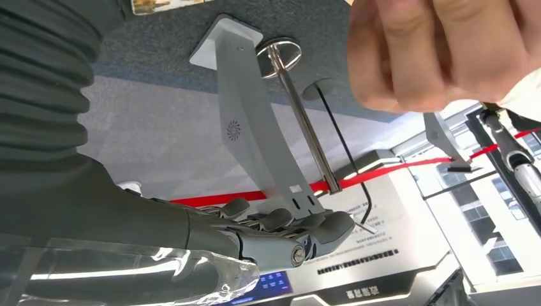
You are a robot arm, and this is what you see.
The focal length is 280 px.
The camera is separated from pixel (345, 13) by 5.3 ft.
From the viewpoint of this photo, pixel (498, 122) is 5.2 ft away.
Measured point to point, pixel (504, 134) and pixel (344, 30) are 3.7 ft apart.
The distance from the camera to pixel (344, 30) is 5.8 ft.
Seen from the camera, pixel (504, 134) lies at a depth of 5.0 ft.
Pixel (345, 13) and pixel (498, 122) are 3.6 ft apart.
